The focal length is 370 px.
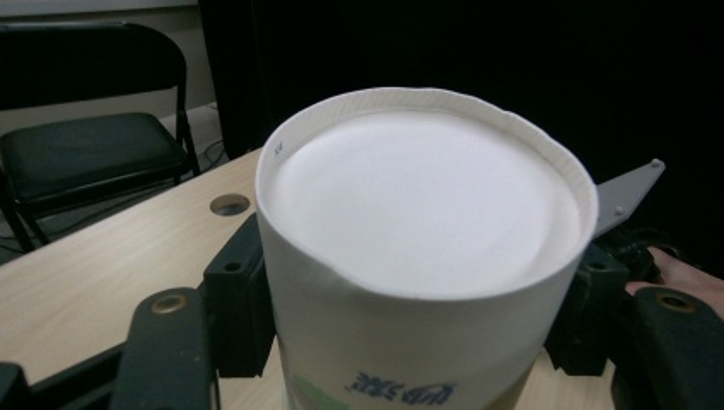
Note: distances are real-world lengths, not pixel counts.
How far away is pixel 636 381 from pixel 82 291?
426mm

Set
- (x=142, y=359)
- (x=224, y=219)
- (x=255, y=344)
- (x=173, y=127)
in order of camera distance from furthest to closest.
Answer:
(x=173, y=127)
(x=224, y=219)
(x=255, y=344)
(x=142, y=359)

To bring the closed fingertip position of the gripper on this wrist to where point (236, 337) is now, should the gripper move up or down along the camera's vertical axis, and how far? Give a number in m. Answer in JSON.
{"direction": "down", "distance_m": 0.019}

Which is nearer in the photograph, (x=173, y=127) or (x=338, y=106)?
(x=338, y=106)

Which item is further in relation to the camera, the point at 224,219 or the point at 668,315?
the point at 224,219

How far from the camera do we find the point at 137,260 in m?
0.387

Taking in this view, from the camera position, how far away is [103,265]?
0.377 m

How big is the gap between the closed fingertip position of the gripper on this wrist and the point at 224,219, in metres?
0.386

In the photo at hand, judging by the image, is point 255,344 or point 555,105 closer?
point 255,344

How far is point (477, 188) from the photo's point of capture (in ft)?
0.248

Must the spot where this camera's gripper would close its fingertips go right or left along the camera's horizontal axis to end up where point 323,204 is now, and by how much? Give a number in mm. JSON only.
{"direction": "left", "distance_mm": 17}

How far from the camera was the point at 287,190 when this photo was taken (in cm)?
7.3

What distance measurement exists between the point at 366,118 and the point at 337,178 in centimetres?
2.2

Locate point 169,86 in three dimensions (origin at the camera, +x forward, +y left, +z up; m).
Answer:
(0.931, 0.486, 0.301)

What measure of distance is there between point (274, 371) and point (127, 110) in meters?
1.516

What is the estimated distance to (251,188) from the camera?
0.513 metres

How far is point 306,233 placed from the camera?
2.59 inches

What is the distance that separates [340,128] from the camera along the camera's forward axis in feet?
0.288

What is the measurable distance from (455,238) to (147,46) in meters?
0.992

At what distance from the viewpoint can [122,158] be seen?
97.6cm

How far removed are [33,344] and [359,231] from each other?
37.4 cm

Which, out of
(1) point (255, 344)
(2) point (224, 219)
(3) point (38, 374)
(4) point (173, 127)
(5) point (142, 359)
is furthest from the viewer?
(4) point (173, 127)

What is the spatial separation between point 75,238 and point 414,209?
1.529 ft

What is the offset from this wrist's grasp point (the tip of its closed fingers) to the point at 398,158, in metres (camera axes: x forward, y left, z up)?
(-0.032, 0.002, 0.018)

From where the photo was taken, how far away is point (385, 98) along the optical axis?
92mm

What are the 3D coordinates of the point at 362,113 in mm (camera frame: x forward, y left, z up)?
(91, 0, 23)

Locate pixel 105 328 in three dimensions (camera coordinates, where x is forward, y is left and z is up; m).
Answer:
(0.320, 0.224, -0.107)
